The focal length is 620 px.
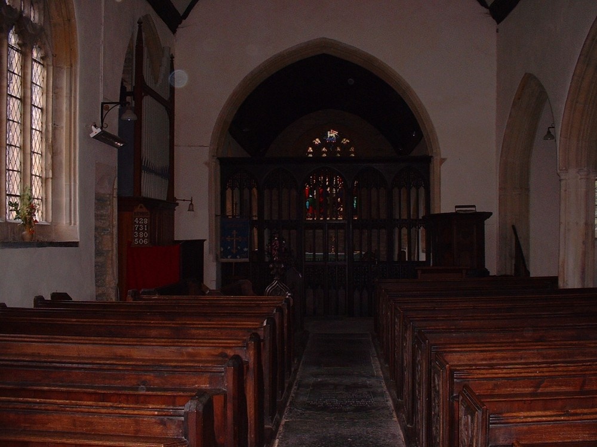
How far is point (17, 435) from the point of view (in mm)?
1617

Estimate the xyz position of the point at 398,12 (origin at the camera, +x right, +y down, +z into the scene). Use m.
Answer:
(1.62, -3.41, 10.08)

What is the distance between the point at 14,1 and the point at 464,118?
7.02m

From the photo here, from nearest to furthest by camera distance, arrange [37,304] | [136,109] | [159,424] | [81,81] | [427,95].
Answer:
[159,424] → [37,304] → [81,81] → [136,109] → [427,95]

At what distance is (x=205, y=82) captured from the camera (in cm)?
1020

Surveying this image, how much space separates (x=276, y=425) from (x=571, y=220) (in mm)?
4611

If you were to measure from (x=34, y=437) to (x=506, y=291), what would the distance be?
15.7ft

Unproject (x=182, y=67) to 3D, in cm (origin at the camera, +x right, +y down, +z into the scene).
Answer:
(-189, -256, 1020)

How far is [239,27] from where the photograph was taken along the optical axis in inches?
401

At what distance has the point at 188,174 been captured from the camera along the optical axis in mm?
10070

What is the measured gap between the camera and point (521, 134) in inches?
371

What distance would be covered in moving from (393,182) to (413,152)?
5362 millimetres

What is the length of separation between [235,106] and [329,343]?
5.00 m

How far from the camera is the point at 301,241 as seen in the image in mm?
10242

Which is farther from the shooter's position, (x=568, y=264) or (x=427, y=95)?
(x=427, y=95)

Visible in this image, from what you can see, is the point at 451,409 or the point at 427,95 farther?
the point at 427,95

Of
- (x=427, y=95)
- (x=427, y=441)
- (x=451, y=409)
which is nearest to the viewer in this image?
(x=451, y=409)

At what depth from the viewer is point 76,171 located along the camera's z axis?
5.98 m

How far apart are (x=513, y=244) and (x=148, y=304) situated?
670 centimetres

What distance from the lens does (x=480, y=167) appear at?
10.0m

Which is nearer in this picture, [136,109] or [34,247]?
[34,247]

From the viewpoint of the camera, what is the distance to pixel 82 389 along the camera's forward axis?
207 centimetres

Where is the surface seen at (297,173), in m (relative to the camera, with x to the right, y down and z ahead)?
(-0.01, -0.84, 10.39)
